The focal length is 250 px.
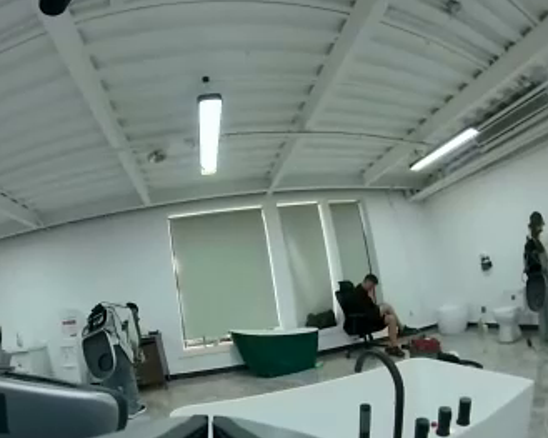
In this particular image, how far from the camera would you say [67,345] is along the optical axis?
7.729 ft

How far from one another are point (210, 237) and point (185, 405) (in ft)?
8.302

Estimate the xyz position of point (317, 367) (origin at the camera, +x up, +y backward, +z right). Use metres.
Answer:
(-1.982, -3.114, 0.687)

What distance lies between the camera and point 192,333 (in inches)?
131.75

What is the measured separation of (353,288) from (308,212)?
1497mm

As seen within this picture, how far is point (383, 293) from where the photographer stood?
438.2 cm

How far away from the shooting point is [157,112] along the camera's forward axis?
87.78 inches

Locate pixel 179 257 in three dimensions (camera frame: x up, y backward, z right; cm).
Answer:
(-55.6, -367.1, -145.6)

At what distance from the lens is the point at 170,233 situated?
3.737m

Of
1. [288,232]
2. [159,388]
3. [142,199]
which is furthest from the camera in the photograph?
[288,232]

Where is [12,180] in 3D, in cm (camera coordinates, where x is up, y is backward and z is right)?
(70.8, -207.7, -301.5)

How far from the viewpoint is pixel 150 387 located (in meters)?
2.538

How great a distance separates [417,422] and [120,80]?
263.7cm

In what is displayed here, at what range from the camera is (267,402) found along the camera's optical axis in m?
1.034

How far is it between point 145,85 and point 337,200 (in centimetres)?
364.4

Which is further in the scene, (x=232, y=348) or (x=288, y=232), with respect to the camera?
(x=288, y=232)

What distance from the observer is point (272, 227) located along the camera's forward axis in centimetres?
425.6

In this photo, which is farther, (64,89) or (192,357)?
(192,357)

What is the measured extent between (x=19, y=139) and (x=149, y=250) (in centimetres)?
233.4

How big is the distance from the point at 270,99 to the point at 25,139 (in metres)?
2.413

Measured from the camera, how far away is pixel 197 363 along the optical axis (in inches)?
122.99

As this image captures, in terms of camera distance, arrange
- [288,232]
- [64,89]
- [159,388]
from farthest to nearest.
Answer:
[288,232], [159,388], [64,89]

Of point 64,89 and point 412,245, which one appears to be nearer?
point 64,89
